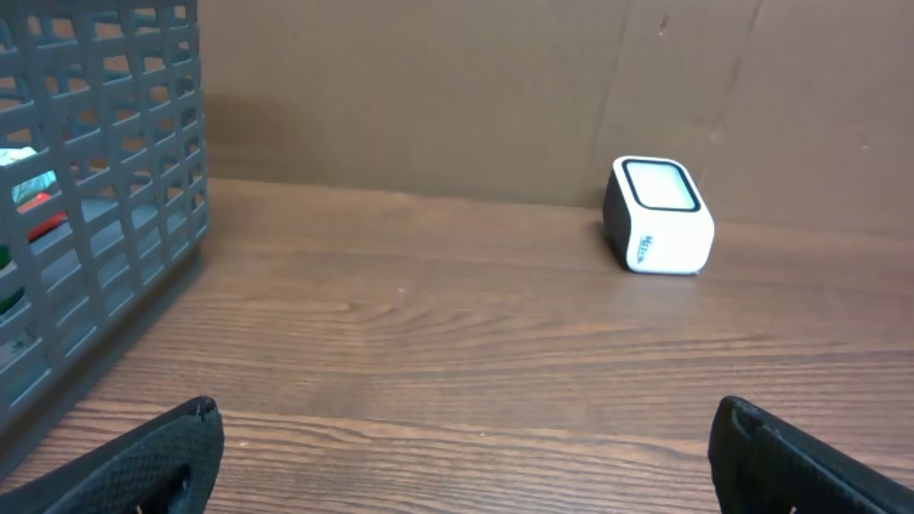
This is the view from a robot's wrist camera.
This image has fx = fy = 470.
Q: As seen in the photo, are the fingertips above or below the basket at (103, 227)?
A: Below
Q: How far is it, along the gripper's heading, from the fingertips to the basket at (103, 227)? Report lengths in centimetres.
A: 18.2 cm
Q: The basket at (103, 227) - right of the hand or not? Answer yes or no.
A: No
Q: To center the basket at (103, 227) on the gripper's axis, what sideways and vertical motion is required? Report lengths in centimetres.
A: 21.1 cm left, 3.2 cm down
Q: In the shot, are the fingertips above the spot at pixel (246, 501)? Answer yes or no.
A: Yes
